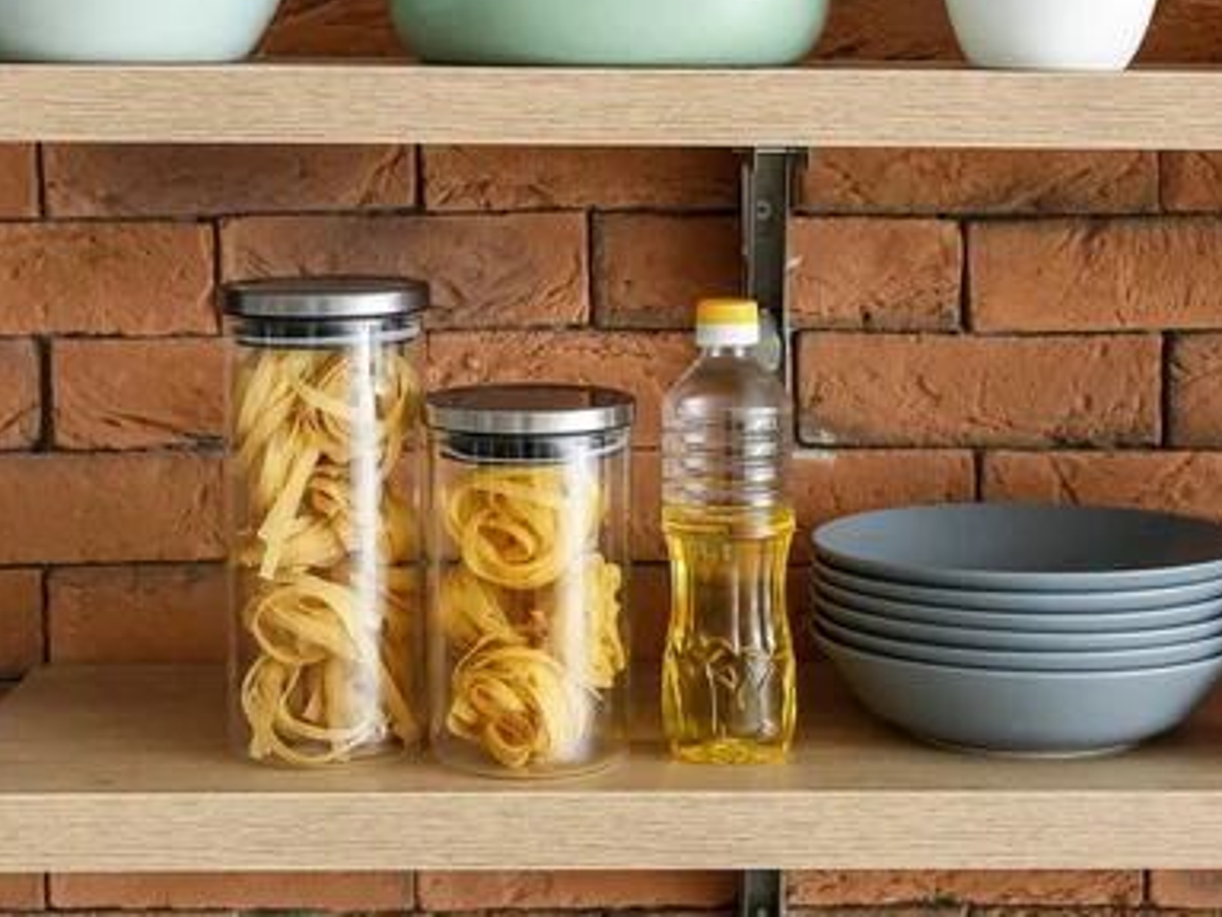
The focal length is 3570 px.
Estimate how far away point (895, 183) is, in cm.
194.6
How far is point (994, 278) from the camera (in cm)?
195.1
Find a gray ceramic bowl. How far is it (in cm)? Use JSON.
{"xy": [1032, 546], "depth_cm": 190.1}
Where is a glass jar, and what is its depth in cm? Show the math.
Pixel: (326, 514)
Edge pixels: (326, 278), (326, 762)
Size in the image = 762 - 278 = 484 px
Real size ≈ 23.9 cm
Distance = focal length * real size / size in the image = 3570 * 23.9 / 484 = 176.3 cm
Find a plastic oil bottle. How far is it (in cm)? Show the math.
Pixel: (727, 549)
Edge pixels: (727, 300), (730, 765)
Size in the image = sqrt((730 - 727)^2 + (765 - 300)^2) = 465 px
Real size ≈ 23.4 cm
Distance = focal length * real size / size in the image = 3570 * 23.4 / 465 = 179.7 cm
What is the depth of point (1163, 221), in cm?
195.1
